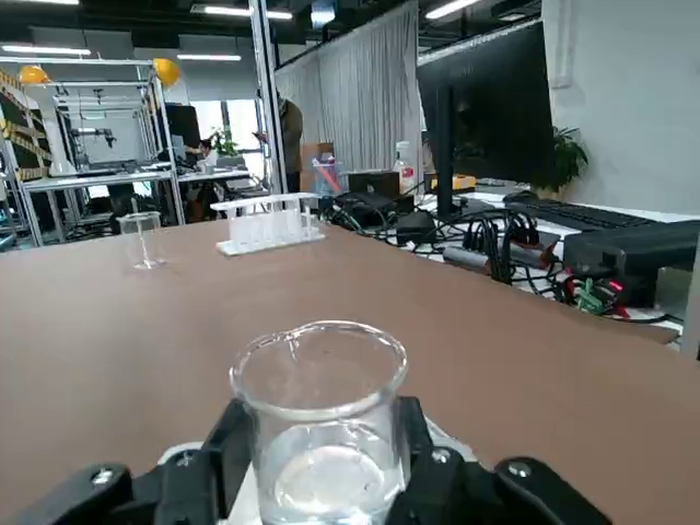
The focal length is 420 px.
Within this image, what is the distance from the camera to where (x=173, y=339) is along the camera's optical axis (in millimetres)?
491

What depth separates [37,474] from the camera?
0.957 feet

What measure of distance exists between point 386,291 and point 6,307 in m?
0.581

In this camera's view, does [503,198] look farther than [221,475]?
Yes

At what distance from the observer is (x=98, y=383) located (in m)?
0.404

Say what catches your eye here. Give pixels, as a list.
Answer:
- small beaker (318, 421)

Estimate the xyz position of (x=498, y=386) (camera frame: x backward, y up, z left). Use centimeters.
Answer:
(-35.4, -10.3, -12.3)

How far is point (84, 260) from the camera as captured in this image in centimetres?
90.6

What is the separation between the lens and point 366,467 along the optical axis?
140 mm

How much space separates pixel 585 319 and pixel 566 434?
0.210 m

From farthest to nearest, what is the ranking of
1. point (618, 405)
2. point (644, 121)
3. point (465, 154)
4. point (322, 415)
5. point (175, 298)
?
point (644, 121)
point (465, 154)
point (175, 298)
point (618, 405)
point (322, 415)

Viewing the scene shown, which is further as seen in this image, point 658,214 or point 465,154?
point 465,154

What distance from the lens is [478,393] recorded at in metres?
0.347

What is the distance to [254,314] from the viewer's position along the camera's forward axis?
0.548 meters

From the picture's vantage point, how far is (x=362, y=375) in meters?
0.170

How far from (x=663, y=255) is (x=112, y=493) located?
62.9 cm

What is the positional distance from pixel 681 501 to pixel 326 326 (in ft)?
0.747

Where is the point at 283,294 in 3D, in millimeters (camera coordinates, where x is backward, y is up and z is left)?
(-609, -44, 97)
